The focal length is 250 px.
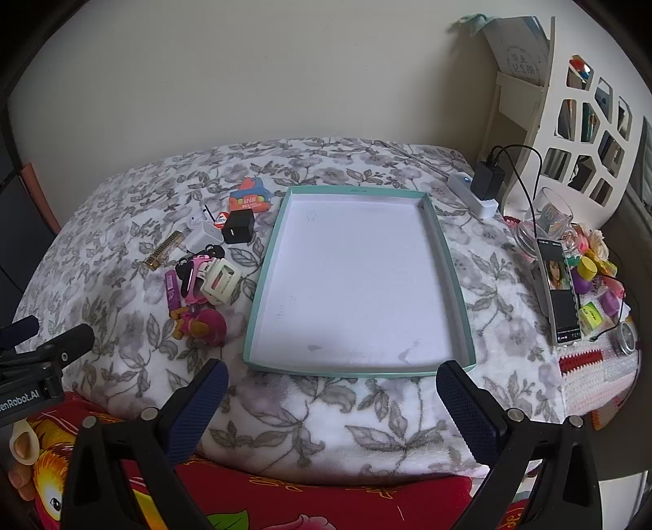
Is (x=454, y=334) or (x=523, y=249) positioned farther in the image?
(x=523, y=249)

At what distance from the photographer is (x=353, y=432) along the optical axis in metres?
0.21

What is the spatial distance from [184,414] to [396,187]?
0.47 m

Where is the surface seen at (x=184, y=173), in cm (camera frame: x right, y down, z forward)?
(-38.0, -29.5, 52.3)

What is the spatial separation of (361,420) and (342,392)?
34mm

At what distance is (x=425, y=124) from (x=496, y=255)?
1.449ft

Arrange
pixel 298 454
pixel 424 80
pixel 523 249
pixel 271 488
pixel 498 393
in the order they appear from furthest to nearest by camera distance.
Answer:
pixel 424 80, pixel 523 249, pixel 498 393, pixel 298 454, pixel 271 488

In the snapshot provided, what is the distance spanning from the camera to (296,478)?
0.588 ft

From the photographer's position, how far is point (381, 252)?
336mm

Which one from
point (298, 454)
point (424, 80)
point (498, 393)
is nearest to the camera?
point (298, 454)

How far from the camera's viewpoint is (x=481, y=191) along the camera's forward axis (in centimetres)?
36.9

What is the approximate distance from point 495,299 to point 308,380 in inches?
10.37

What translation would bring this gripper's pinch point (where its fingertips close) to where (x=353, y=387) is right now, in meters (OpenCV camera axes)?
(0.021, 0.062, 0.105)

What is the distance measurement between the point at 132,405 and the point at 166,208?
0.39m

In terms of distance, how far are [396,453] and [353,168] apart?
19.39 inches

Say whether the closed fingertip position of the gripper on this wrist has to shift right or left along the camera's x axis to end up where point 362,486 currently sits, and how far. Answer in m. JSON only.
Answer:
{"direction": "right", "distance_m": 0.028}

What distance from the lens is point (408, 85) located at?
0.47m

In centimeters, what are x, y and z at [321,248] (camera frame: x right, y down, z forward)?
(-1.2, -5.3, 34.2)

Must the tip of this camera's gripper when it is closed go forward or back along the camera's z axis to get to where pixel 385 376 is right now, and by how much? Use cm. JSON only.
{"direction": "forward", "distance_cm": 9.8}

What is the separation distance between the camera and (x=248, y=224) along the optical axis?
0.34 metres

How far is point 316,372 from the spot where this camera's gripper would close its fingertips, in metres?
0.11

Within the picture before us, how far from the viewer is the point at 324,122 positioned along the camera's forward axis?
0.57 meters

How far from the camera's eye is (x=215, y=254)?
0.32 metres

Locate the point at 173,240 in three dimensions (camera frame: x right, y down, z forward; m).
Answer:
(-0.258, -0.077, 0.350)

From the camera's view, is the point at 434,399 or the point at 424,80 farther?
the point at 424,80

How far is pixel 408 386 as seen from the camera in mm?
231

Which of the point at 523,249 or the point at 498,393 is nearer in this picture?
the point at 498,393
